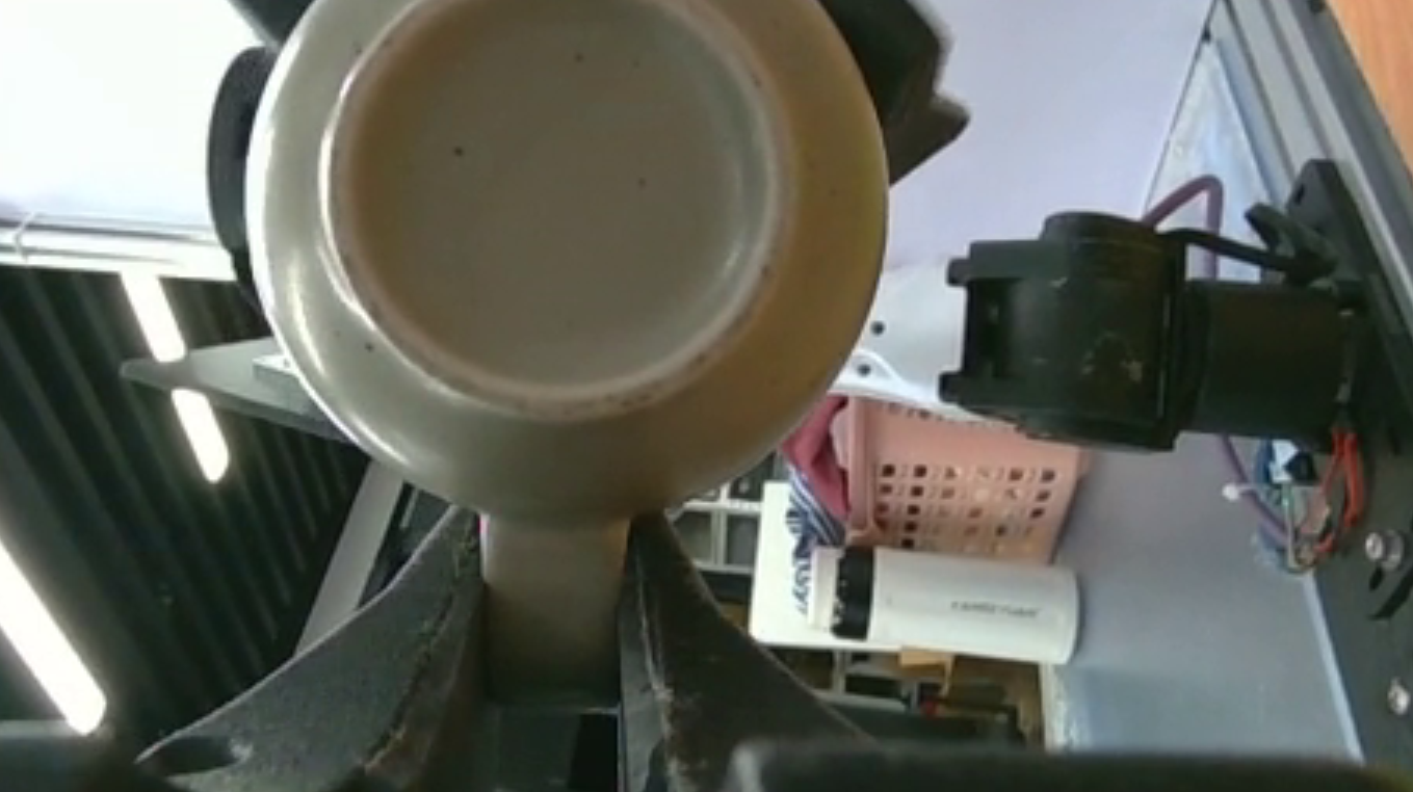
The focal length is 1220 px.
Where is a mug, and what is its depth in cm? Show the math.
Location: (569, 188)
Edge pixels: (332, 417), (866, 88)
Apparent size = √((866 − 332)² + (417 − 88)²) = 627 px
True size ≈ 5.7 cm
Depth = focal length × true size / apparent size = 1220 × 5.7 / 627 = 11.1 cm
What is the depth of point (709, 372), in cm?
10.4
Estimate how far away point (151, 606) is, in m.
3.645
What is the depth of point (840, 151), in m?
0.108
